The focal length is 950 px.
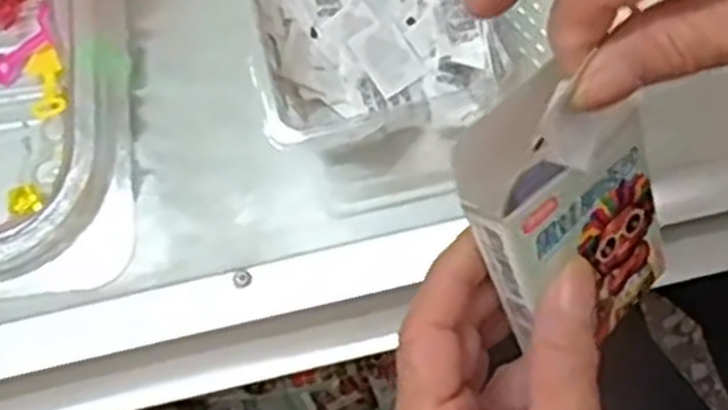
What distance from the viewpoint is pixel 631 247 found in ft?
1.138

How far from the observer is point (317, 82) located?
1.413ft

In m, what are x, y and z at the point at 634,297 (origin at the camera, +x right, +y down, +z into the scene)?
(0.104, 0.036, 0.361)

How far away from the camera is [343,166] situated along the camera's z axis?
44.8cm

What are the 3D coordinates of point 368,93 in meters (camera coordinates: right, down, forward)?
(0.003, -0.051, 0.434)

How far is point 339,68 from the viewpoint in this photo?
43.2 centimetres

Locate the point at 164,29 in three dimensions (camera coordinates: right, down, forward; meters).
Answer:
(-0.096, -0.086, 0.477)

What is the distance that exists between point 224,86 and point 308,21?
0.203 feet

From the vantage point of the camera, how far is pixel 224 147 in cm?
46.1

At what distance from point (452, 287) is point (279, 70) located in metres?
0.151

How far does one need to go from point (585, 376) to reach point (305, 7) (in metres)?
0.211

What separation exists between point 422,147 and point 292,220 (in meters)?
0.069

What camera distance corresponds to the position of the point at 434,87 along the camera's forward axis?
0.437 m

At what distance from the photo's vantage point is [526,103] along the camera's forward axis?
0.954ft

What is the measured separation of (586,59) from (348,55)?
17.6 centimetres

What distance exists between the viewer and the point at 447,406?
1.018 feet

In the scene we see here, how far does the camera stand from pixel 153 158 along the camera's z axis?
46.4 cm
